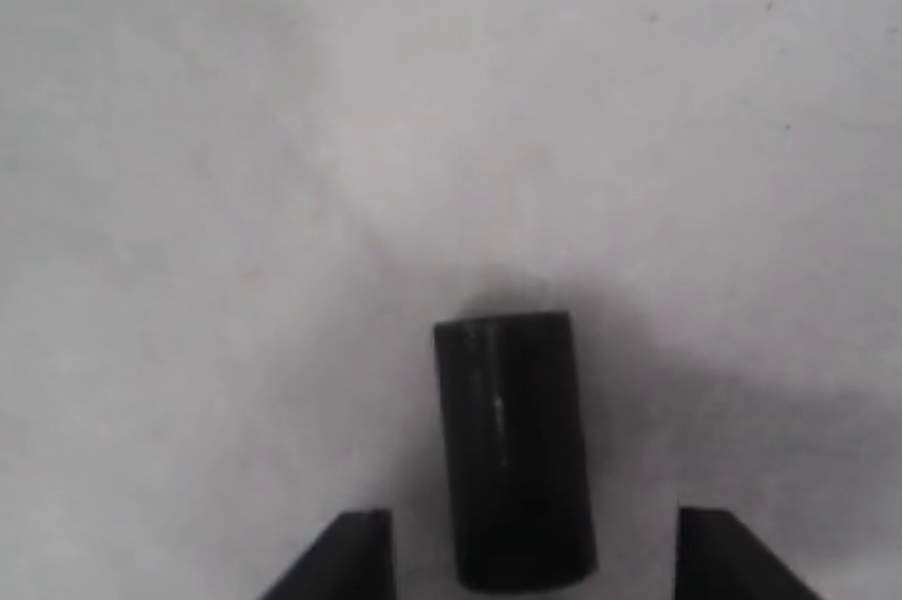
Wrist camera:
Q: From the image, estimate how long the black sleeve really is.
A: Approximately 32 mm.
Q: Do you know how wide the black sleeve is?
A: Approximately 17 mm.
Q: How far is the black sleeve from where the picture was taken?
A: Depth: 111 mm.
